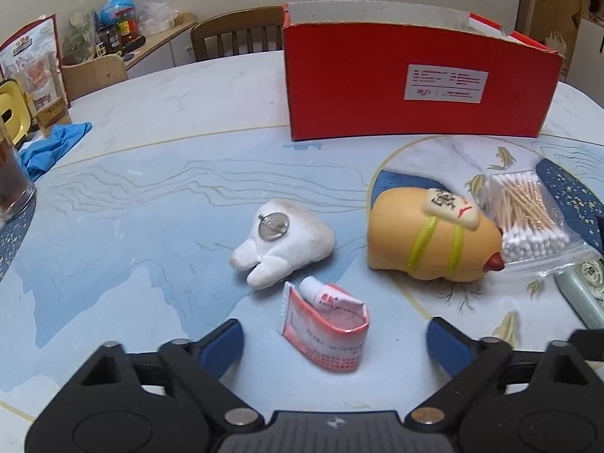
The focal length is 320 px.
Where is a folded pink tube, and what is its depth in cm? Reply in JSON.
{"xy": [325, 328], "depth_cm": 13.2}
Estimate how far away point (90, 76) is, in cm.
46.1
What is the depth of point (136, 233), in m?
0.208
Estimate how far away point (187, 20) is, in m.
0.845
